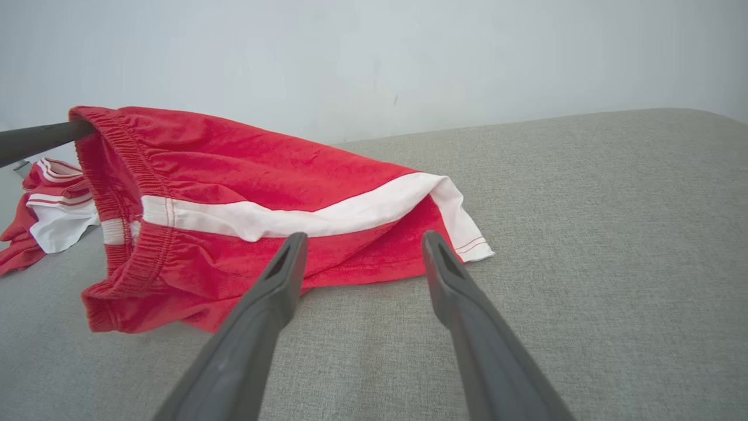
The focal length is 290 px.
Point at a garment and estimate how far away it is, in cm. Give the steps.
Location: (211, 185)
Opposite edges: (101, 219), (466, 214)
Size in the image = √((466 - 101)² + (219 - 214)²) = 365 px
Actual size ≈ 27.6 cm
Distance = focal length × actual size / size in the image = 290 × 27.6 / 365 = 21.9 cm
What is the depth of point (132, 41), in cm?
53.8
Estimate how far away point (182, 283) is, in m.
0.184
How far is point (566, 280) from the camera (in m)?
0.190
